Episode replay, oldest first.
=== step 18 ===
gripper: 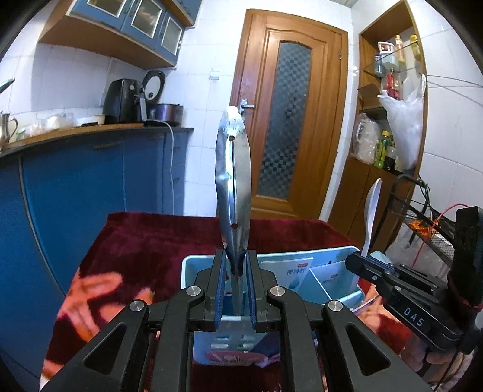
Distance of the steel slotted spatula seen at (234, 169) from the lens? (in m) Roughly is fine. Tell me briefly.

Around 0.10 m.

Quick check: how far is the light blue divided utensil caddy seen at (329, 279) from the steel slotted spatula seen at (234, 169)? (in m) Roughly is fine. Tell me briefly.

Looks like 0.18 m.

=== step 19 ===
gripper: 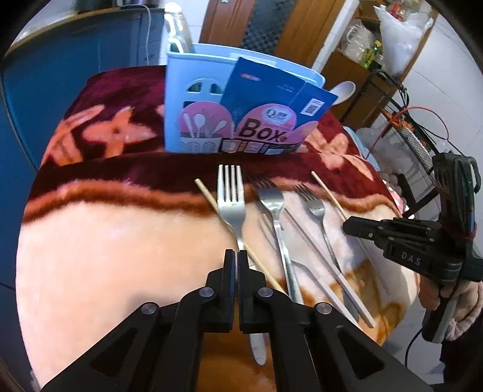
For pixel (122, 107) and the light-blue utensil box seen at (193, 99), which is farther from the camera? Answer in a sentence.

Pixel (122, 107) is farther.

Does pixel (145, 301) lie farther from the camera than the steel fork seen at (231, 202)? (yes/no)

no

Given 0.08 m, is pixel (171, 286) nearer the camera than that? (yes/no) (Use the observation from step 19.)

no

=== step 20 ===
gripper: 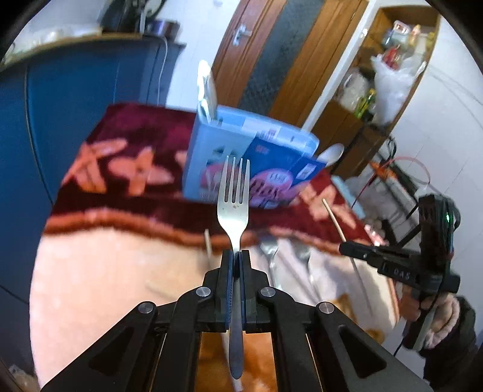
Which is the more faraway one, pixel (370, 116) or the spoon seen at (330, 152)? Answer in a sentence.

Pixel (370, 116) is the more distant one.

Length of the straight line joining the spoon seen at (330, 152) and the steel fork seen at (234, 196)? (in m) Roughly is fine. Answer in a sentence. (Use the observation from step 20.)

I'd say 0.22 m.

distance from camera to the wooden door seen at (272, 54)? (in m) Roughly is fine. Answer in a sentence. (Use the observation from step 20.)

It's about 1.01 m away.

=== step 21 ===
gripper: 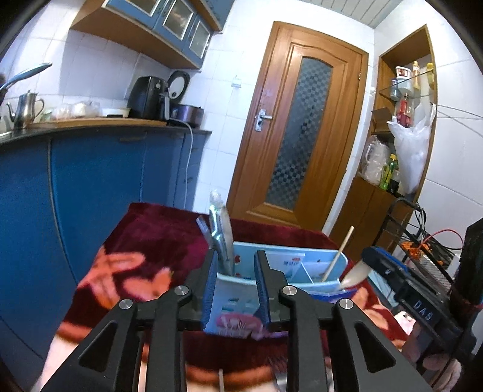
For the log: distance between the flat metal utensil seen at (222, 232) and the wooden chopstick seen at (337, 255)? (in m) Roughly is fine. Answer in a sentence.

My estimate is 0.17 m.

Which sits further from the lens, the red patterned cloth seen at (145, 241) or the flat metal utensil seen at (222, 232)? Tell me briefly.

The red patterned cloth, I'd say.

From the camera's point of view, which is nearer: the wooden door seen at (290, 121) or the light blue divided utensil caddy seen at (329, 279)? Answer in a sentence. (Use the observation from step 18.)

It looks like the light blue divided utensil caddy is nearer.

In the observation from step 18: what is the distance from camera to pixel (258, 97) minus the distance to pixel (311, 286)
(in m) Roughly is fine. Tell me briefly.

Roughly 0.99 m farther from the camera.

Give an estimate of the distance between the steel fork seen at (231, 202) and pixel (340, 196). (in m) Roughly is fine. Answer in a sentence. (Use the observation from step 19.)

That's roughly 0.16 m.

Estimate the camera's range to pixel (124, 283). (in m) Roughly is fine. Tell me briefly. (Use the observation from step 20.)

Depth: 0.14 m.

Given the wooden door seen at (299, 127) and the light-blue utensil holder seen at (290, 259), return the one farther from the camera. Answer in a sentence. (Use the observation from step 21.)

That's the wooden door.

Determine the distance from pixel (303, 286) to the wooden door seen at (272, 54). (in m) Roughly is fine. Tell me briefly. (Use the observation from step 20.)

roughly 1.46 m

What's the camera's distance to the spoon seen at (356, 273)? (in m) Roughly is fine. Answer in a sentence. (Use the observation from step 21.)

It's roughly 0.22 m from the lens.

